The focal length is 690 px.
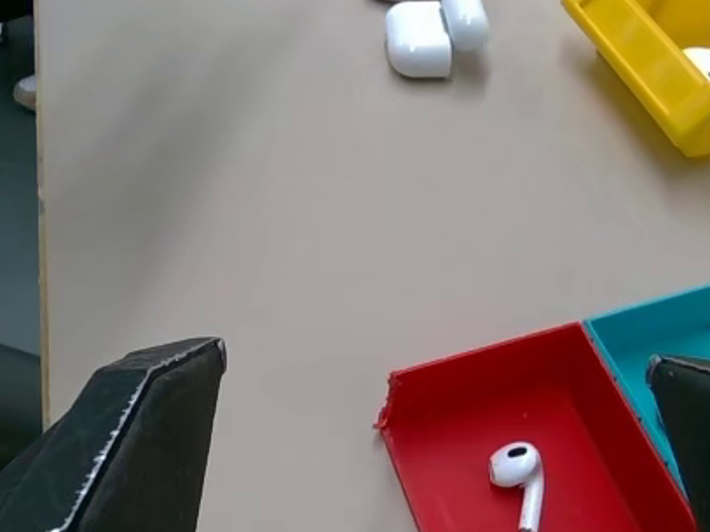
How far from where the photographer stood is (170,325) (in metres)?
0.259

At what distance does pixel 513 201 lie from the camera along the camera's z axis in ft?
1.002

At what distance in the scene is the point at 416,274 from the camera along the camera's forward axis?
0.909 feet

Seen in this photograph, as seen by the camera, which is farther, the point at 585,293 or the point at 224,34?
the point at 224,34

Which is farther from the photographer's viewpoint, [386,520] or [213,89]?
[213,89]

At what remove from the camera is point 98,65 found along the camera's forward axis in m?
0.359

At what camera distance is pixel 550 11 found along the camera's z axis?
0.404 m

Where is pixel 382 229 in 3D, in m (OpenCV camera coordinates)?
(0.012, -0.015, 0.293)

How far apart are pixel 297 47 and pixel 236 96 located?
0.051 metres

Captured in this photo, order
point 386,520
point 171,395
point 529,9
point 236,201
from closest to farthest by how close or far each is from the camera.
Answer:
point 171,395, point 386,520, point 236,201, point 529,9

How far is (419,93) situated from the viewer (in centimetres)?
35.3

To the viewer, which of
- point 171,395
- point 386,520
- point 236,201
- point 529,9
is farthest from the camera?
point 529,9

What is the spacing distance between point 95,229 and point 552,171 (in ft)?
0.660

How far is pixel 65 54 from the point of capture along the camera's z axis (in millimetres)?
364

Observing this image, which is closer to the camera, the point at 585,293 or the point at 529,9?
the point at 585,293

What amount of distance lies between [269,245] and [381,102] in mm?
107

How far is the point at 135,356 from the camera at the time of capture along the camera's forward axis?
89mm

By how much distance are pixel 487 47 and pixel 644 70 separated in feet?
0.291

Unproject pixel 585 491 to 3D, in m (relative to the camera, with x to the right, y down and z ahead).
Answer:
(0.076, 0.074, 0.219)

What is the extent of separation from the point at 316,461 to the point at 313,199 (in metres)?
0.121

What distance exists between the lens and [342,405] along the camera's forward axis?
0.239m

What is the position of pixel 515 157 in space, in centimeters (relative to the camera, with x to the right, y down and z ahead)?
(7.5, -5.0, 32.3)

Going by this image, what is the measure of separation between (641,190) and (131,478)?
0.294m
